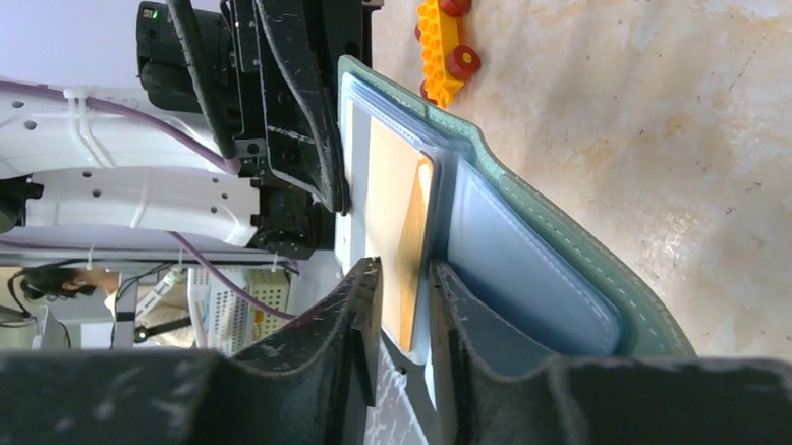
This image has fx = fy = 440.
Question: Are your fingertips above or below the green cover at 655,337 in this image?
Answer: Above

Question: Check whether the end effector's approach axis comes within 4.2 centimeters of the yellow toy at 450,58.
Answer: No

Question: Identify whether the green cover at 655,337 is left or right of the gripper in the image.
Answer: Right

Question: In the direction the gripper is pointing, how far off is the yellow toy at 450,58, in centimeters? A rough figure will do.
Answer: 25 centimeters

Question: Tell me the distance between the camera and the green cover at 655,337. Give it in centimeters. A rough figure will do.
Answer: 8 centimeters

